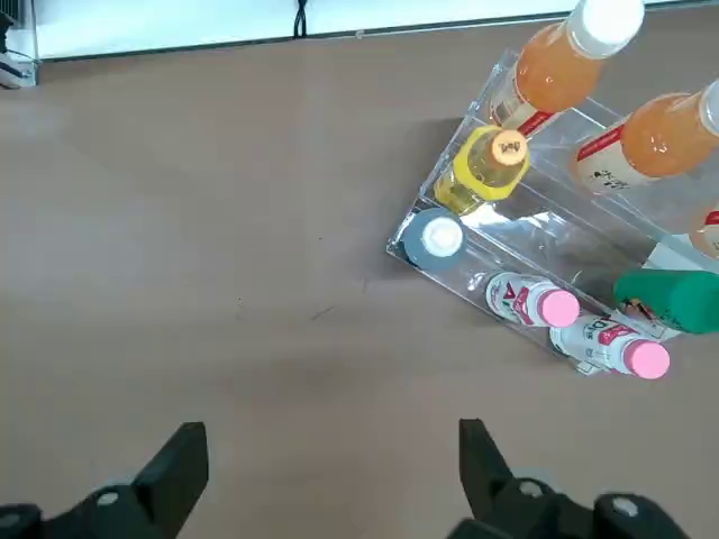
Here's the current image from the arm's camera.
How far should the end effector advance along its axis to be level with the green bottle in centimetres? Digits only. 27.8
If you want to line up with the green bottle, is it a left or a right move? right
